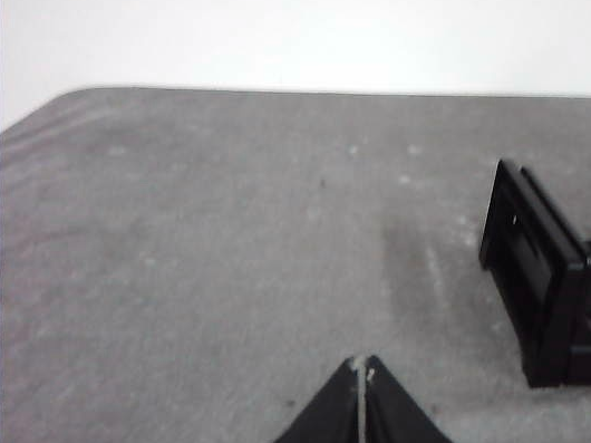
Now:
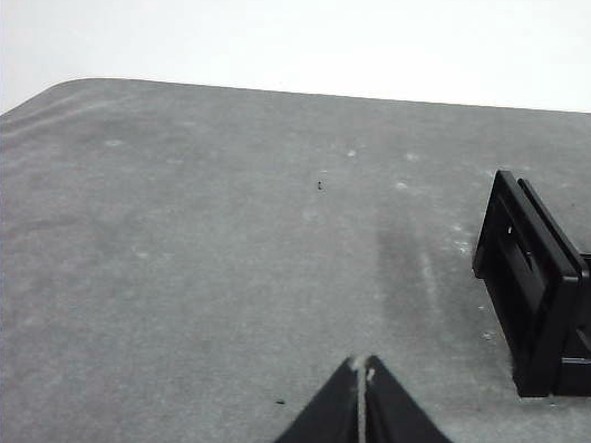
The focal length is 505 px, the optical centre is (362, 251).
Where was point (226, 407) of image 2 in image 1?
[237, 410]
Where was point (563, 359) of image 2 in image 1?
[572, 349]
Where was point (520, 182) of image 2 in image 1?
[522, 171]
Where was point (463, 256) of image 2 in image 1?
[469, 248]
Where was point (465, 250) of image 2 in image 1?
[471, 242]
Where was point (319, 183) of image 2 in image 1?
[322, 182]
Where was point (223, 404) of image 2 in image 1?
[234, 407]
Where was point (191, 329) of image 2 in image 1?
[199, 334]
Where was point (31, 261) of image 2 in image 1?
[41, 273]
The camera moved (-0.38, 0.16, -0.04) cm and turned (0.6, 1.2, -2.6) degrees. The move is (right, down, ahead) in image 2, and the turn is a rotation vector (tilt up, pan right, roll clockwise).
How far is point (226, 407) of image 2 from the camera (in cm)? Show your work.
Same point in image 1: (237, 410)
Lens distortion: small
With the camera's turn undone = (237, 410) rotated by (-0.6, -1.2, 2.6) degrees = (218, 411)
Parallax in x = 218 - 226 = -8 px, too small to triangulate
Estimated depth ≈ 25.0 cm
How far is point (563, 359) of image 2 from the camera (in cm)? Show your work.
Same point in image 1: (572, 349)
Lens distortion: small
With the camera's turn undone = (572, 349) rotated by (-0.6, -1.2, 2.6) degrees = (555, 363)
Parallax in x = 555 - 563 = -8 px, too small to triangulate
Estimated depth ≈ 26.2 cm
